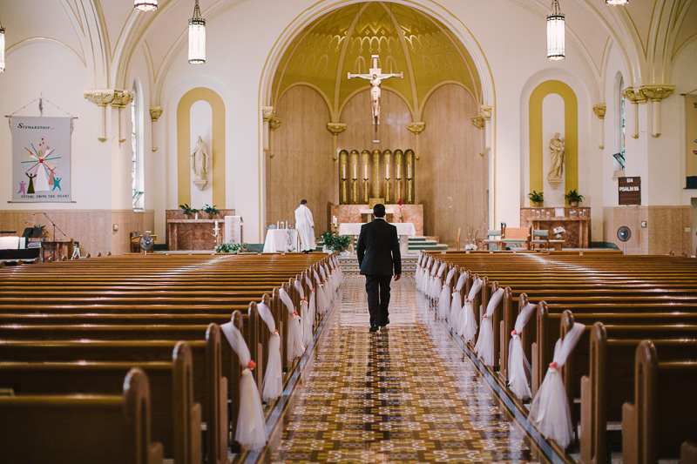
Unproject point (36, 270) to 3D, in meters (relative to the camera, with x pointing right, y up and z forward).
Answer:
(-3.72, -0.46, 6.84)

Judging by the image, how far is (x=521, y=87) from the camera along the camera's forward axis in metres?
16.5

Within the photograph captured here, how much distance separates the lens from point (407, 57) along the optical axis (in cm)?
1923

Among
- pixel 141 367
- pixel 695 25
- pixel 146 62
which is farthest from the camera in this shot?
pixel 146 62

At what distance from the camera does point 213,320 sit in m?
3.35

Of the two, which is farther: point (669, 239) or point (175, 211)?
point (175, 211)

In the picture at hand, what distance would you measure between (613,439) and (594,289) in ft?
6.14

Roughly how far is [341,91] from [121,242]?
942 centimetres

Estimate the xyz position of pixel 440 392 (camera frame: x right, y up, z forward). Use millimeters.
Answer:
(700, -1220, 4371)

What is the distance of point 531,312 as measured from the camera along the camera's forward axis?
379 cm

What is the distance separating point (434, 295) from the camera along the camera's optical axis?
873cm

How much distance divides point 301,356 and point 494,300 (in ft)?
6.41

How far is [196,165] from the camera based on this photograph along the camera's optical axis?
1686 cm

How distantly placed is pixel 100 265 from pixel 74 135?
751 centimetres

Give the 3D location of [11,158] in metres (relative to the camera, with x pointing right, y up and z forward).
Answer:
(-7.94, 1.73, 13.55)

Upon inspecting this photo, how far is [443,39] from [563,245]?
23.9 feet

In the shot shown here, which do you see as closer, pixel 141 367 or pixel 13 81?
pixel 141 367

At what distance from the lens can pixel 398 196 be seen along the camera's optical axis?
20.3m

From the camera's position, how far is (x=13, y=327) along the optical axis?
3.08m

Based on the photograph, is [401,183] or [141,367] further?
[401,183]

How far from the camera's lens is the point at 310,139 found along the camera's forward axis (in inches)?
768

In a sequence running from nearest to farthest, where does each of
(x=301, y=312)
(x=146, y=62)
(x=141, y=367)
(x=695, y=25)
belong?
(x=141, y=367)
(x=301, y=312)
(x=695, y=25)
(x=146, y=62)

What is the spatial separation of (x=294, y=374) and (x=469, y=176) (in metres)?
14.9
